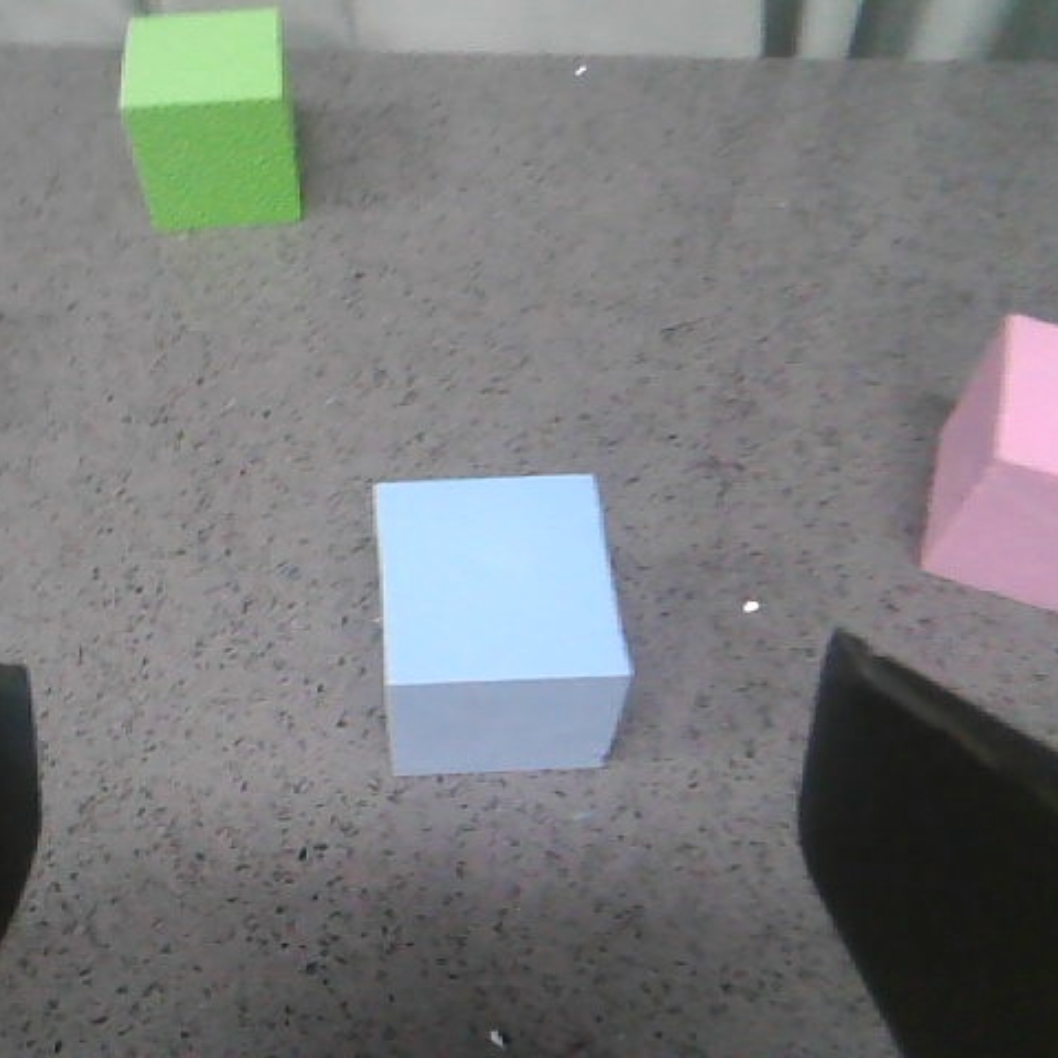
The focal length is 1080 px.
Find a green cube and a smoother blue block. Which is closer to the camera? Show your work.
Green cube: pixel (206, 109), depth ≈ 40.0 cm
Smoother blue block: pixel (510, 671), depth ≈ 25.8 cm
Compare the depths: 25.8 < 40.0
Closer to the camera: smoother blue block
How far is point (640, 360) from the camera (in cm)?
39.7
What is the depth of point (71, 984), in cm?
27.6
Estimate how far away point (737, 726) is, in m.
0.31
